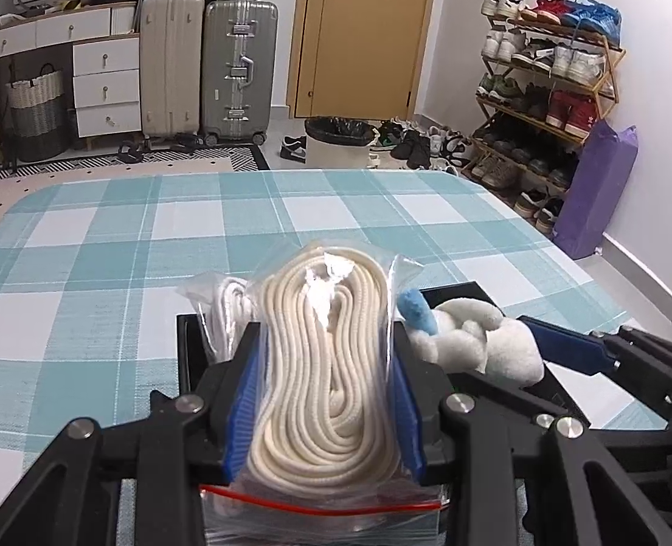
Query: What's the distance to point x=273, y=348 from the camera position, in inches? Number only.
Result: 4
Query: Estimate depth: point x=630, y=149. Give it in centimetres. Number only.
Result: 103
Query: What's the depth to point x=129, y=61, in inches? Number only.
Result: 52
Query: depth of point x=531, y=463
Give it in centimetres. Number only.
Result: 7
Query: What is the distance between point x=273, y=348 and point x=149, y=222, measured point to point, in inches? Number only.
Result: 12
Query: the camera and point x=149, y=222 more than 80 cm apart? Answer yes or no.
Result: No
